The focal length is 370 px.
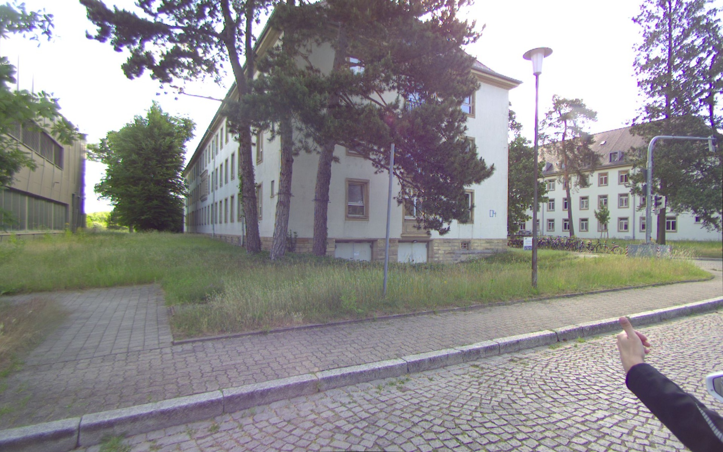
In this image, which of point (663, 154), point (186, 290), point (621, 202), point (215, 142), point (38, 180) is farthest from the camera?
point (621, 202)

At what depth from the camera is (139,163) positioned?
42.9m

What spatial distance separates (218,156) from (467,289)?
113 feet

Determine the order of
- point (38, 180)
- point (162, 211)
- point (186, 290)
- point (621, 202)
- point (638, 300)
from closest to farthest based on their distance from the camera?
1. point (186, 290)
2. point (638, 300)
3. point (38, 180)
4. point (162, 211)
5. point (621, 202)

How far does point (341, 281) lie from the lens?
22.3 ft

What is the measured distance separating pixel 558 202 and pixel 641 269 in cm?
5988

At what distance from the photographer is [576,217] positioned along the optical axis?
62747 mm

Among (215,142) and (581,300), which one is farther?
(215,142)

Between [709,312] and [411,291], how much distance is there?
247 inches

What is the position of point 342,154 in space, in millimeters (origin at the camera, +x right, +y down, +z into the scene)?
(-1199, -3920, 20472)

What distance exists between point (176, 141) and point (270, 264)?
4167cm

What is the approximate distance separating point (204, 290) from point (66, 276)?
476cm

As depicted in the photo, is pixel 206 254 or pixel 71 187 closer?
pixel 206 254

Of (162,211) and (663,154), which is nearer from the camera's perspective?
(663,154)

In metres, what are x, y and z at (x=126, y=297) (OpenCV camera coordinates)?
(-4.84, 1.34, 7.54)

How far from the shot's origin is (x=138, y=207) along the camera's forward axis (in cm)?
4227

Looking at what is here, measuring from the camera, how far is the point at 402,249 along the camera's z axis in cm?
2315

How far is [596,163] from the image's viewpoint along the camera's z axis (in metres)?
59.3

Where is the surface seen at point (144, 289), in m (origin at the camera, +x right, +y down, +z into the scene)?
(-4.91, 1.32, 8.29)

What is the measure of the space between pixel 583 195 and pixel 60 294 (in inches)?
2823

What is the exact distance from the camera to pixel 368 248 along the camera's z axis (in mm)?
21864

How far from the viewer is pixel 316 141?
10.2 m

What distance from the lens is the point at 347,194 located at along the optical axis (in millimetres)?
24468
